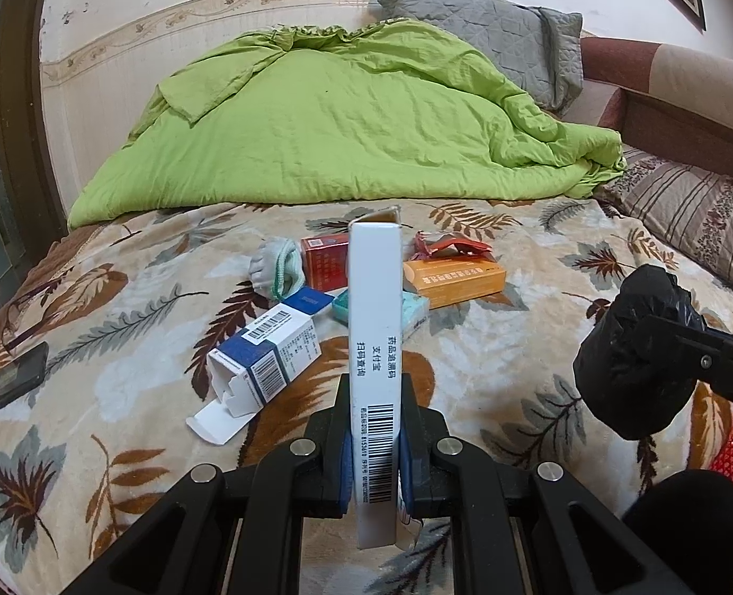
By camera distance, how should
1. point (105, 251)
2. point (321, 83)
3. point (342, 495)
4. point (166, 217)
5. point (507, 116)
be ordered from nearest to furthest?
point (342, 495)
point (105, 251)
point (166, 217)
point (321, 83)
point (507, 116)

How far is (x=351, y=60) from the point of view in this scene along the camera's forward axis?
678 mm

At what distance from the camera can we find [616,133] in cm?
50.9

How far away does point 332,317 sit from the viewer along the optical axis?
0.968ft

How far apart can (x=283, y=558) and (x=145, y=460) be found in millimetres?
184

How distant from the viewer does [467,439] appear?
0.186 meters

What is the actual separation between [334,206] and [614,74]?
3.240ft

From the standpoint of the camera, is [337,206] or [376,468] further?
[337,206]

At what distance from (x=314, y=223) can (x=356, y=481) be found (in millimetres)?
430

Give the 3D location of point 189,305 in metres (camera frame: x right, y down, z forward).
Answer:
(-0.176, 0.007, 0.290)

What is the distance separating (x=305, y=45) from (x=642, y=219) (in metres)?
0.878

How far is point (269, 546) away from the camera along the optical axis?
0.046 metres

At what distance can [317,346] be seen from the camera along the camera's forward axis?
0.816ft

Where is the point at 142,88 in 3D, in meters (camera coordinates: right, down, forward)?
(-0.688, -0.633, 0.658)

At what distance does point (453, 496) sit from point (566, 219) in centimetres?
59.6

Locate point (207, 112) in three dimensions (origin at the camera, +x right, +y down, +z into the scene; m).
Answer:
(-0.315, -0.363, 0.509)

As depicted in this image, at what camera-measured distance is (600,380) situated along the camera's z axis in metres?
0.121

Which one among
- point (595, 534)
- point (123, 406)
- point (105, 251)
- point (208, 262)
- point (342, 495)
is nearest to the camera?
point (595, 534)

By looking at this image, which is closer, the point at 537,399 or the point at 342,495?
the point at 342,495

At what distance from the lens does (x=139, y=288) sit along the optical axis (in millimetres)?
333

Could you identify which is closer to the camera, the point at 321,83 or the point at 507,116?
the point at 321,83

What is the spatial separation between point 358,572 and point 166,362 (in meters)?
0.215

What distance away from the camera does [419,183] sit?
545mm
